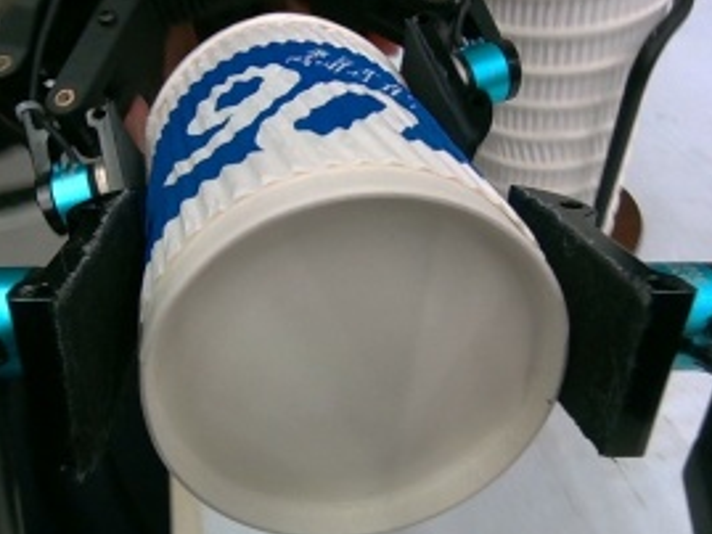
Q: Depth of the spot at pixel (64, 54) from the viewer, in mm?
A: Close to 144 millimetres.
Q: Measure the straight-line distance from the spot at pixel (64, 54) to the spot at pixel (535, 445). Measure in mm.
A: ~220 millimetres
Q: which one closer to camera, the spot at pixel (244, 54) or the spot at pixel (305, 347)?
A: Going with the spot at pixel (305, 347).
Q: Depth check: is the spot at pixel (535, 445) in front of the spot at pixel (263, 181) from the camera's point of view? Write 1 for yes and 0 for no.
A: 0
